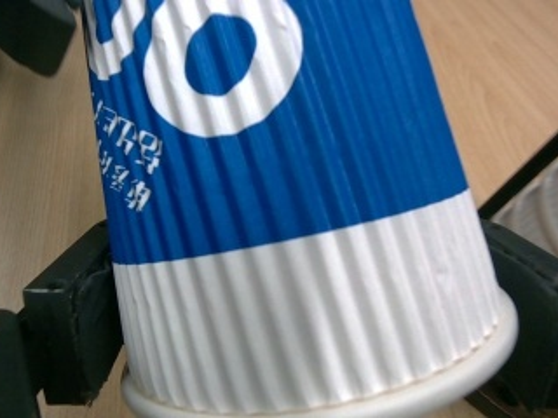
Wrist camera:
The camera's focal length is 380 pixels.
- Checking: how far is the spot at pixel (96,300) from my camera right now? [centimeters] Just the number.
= 6.9
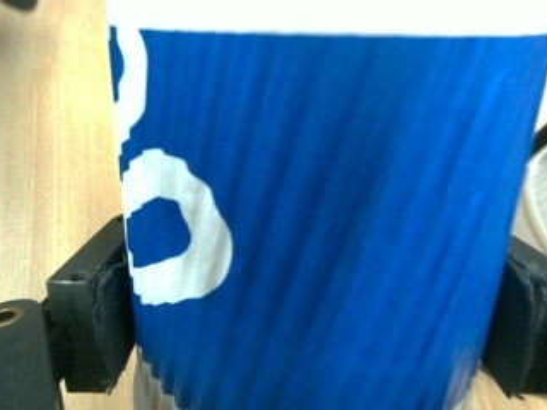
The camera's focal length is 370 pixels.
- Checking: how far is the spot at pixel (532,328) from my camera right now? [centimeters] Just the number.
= 6.6
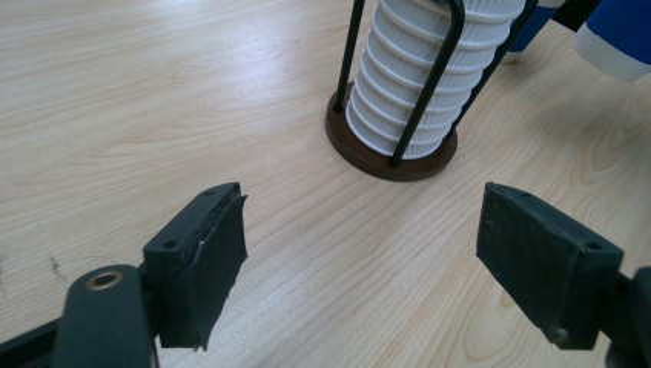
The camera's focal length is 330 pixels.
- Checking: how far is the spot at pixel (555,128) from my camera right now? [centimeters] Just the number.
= 31.9
